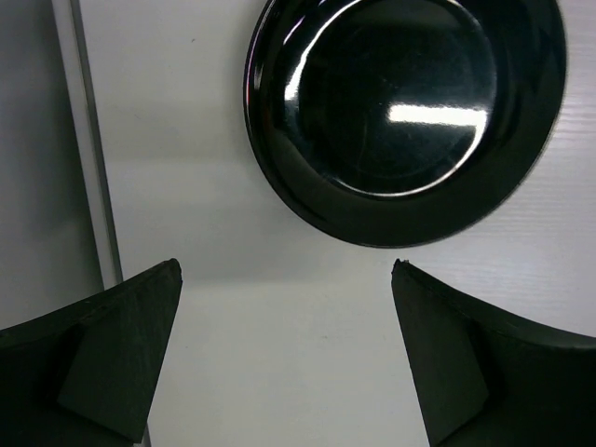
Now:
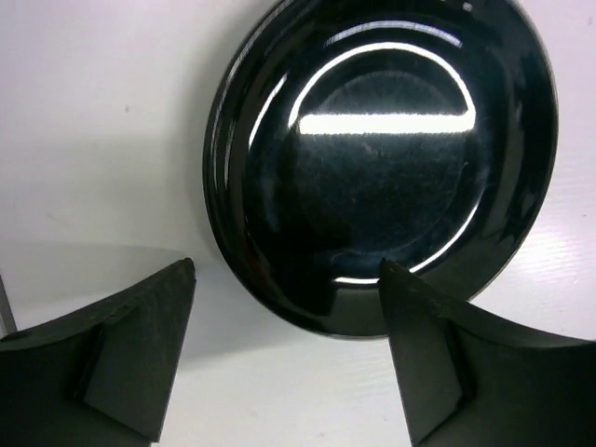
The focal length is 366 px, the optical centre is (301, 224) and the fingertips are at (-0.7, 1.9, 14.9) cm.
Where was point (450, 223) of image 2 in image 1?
[452, 161]
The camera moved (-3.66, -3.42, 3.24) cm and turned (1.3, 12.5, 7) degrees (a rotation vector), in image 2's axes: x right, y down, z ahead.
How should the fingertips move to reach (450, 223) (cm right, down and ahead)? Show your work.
Same point in image 1: (452, 161)
Lens distortion: small
With the camera's turn undone = (452, 161) rotated by (-1.3, -12.5, -7) degrees = (357, 161)
Shift in x = 357 - 450 = -93 px
Pixels from centre = 357 - 301 = 56 px
Depth = (focal length * move right - pixels from centre * move ahead) / shift = (366 * (-3.66) - 56 * 3.24) / (-93) = (-1339.56 - 181.44) / (-93) = -1521 / (-93) = 16.4 cm
Right of the camera = (x - centre x) * depth / focal length = (450 - 301) * 16.4 / 366 = 6.7 cm
Down from the camera = (y - centre y) * depth / focal length = (223 - 224) * 16.4 / 366 = 0.0 cm
Offset = (right, down, depth) - fingertips = (6.7, 0.0, 16.4) - (-0.7, 1.9, 14.9) = (7.4, -1.9, 1.5) cm
Between the fingers? no
